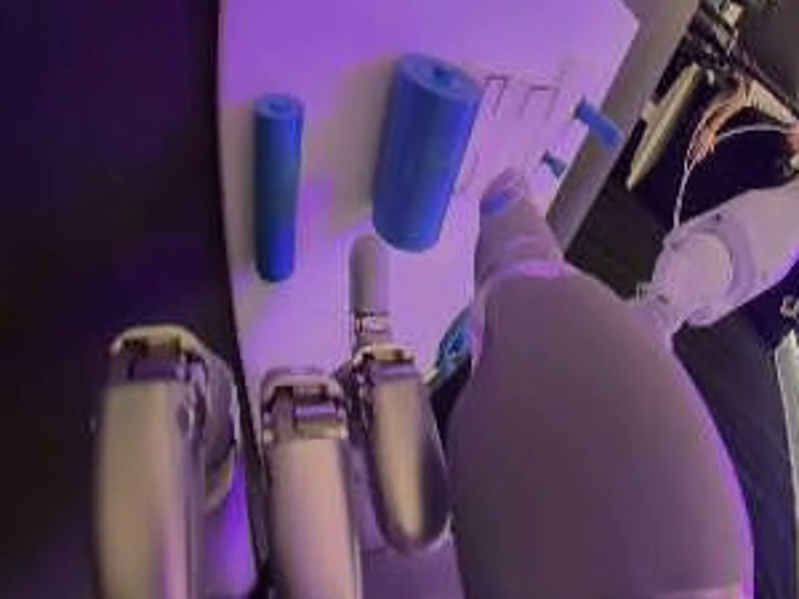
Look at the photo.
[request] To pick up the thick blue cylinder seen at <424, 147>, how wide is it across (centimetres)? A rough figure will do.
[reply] Maybe 3 cm.
